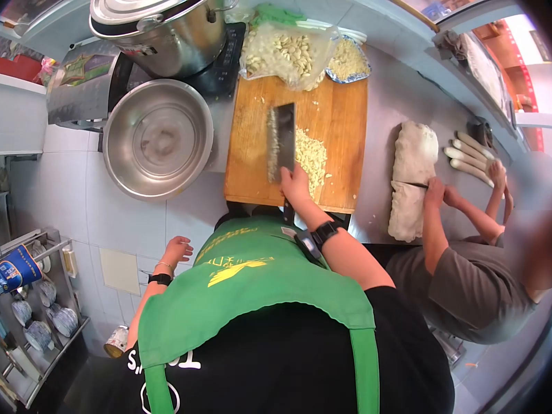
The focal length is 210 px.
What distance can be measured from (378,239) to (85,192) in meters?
1.967

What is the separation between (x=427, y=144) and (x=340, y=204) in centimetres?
45.4

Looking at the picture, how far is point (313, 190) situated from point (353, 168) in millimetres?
156

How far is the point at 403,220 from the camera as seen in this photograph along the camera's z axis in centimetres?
69.0

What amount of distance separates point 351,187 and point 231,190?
38.6cm

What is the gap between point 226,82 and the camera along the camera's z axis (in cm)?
54.4

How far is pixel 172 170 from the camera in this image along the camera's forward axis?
585mm

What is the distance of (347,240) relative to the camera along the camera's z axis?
1.379 ft

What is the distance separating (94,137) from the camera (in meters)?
1.114

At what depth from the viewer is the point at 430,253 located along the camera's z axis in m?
0.476

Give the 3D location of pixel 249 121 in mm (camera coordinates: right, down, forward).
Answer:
(-76, -250, 582)

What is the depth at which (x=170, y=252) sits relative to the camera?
544 mm

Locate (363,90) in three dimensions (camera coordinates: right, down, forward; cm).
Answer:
(30.5, -39.5, 60.5)

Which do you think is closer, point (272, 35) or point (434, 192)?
point (272, 35)

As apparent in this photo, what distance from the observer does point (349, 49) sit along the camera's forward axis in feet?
1.820

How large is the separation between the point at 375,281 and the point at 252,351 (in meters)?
0.291

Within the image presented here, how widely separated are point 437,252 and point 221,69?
81.6 cm

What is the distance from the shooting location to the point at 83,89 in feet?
1.458

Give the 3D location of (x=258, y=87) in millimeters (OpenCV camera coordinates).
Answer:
(-46, -359, 564)
